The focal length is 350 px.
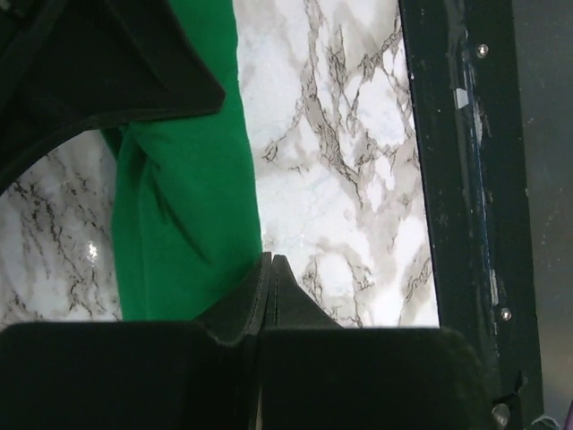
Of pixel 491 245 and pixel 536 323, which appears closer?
pixel 491 245

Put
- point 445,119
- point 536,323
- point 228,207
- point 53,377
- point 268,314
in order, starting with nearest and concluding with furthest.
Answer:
point 53,377
point 268,314
point 228,207
point 445,119
point 536,323

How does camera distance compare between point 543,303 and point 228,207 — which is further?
point 543,303

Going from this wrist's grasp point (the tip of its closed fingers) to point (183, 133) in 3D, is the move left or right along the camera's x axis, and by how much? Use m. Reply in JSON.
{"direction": "left", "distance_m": 0.039}

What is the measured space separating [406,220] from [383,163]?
50 mm

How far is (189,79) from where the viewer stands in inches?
5.89

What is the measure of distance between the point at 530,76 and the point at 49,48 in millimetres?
377

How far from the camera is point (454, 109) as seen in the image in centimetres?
29.0

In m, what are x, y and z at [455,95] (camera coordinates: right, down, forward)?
(0.138, -0.103, 0.289)

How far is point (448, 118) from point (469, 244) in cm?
11.2

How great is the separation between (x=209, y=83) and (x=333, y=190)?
0.118 m

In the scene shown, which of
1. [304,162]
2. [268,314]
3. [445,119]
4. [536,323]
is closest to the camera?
[268,314]

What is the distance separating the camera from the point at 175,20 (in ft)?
0.441

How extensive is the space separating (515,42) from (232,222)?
0.320 m

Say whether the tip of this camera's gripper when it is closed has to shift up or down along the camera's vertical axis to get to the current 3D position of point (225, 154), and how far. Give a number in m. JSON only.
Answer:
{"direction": "up", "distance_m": 0.048}

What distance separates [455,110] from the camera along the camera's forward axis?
0.952 feet

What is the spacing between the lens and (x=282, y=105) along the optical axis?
227 millimetres

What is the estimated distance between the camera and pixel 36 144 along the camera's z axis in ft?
0.298

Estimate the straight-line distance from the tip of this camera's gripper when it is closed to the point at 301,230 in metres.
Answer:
0.093

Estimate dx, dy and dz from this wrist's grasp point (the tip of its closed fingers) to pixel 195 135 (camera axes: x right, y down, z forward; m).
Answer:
(-0.035, -0.055, 0.004)

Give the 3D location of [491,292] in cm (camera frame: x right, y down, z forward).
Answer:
(19.0, 6.8, 32.5)

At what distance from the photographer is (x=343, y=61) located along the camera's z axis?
24.3cm

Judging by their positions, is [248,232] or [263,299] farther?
[248,232]

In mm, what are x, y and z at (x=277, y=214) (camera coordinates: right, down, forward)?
(-8, -3, 232)

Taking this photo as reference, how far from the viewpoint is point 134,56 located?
125mm

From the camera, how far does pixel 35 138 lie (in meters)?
0.092

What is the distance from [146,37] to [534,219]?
37.1 cm
